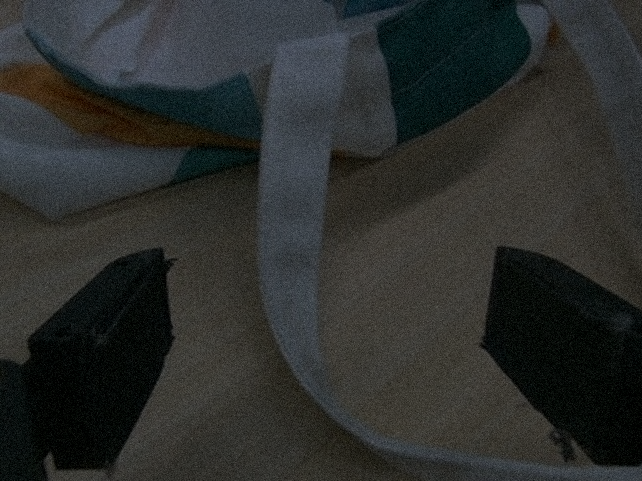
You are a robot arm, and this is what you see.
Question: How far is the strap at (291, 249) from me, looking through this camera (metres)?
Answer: ~0.140 m

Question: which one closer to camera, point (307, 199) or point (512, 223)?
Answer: point (307, 199)

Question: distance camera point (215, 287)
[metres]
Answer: ~0.161 m

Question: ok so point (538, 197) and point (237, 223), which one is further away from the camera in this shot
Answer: point (538, 197)

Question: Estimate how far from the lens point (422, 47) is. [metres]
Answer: ~0.173 m

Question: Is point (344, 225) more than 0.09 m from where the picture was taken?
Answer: yes

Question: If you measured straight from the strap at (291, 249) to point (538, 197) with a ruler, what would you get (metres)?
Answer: ~0.151 m

